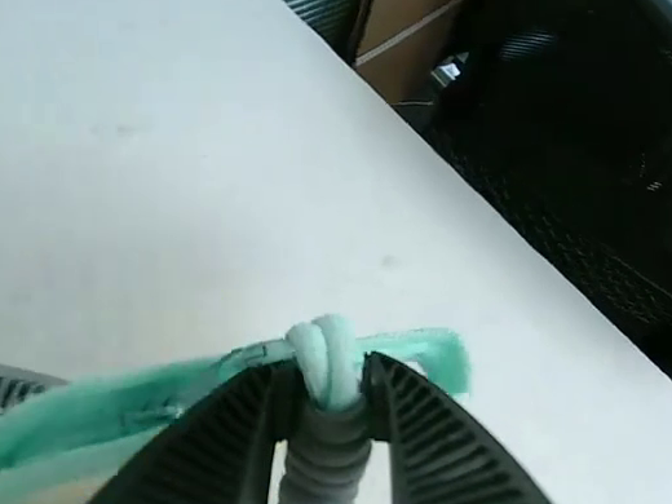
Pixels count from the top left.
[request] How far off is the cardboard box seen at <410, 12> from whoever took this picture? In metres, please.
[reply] 1.210 metres
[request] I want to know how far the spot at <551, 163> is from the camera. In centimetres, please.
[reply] 60.0 centimetres
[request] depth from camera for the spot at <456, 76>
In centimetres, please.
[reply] 67.2 centimetres
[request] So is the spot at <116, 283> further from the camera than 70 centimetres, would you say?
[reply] no
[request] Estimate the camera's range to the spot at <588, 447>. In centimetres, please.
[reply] 41.0 centimetres
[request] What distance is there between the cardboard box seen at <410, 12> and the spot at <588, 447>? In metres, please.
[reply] 1.020 metres
